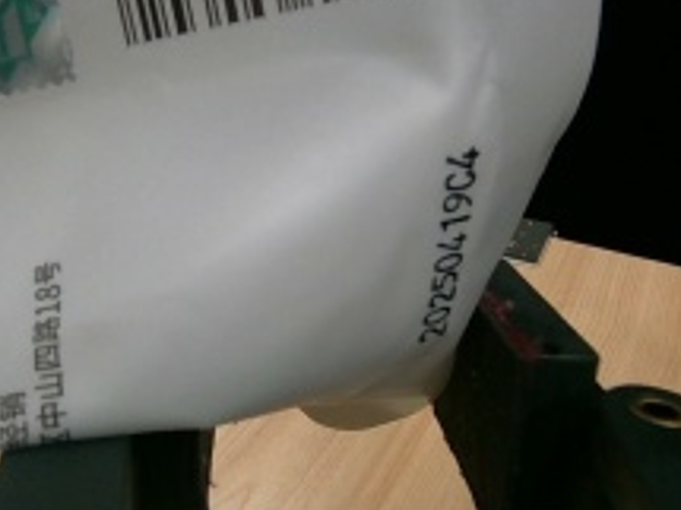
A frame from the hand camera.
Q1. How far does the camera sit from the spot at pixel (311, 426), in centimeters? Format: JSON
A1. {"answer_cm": 26.0}

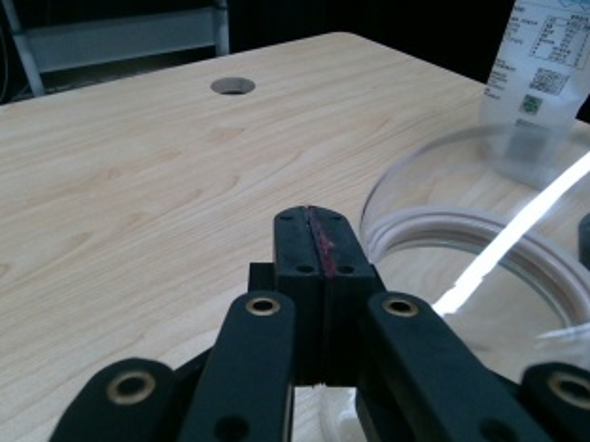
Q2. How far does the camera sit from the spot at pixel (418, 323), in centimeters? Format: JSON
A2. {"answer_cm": 7.0}

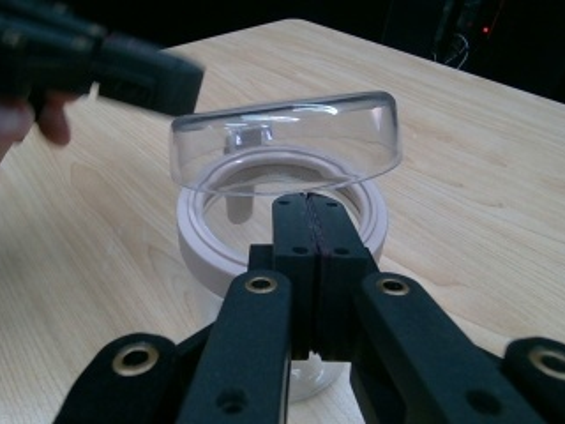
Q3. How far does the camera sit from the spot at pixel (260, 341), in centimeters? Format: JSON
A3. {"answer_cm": 5.7}

